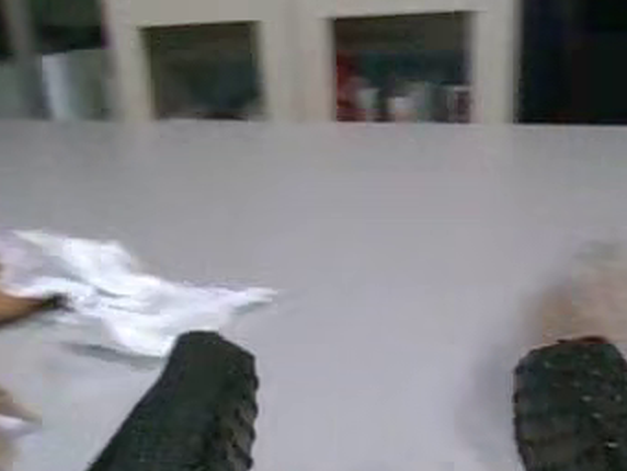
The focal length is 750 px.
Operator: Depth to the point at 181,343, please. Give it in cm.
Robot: Estimated at 9.4 cm.
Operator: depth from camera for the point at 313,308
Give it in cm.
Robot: 35.3 cm, roughly.
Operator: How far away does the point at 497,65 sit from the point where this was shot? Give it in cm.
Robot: Depth: 113.4 cm.
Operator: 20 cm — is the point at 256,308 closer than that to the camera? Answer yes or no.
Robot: no
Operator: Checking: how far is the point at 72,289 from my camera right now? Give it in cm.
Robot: Somewhere near 35.4 cm.
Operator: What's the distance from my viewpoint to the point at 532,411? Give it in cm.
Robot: Close to 9.2 cm.
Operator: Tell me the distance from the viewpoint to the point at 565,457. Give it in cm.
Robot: That's 8.0 cm.
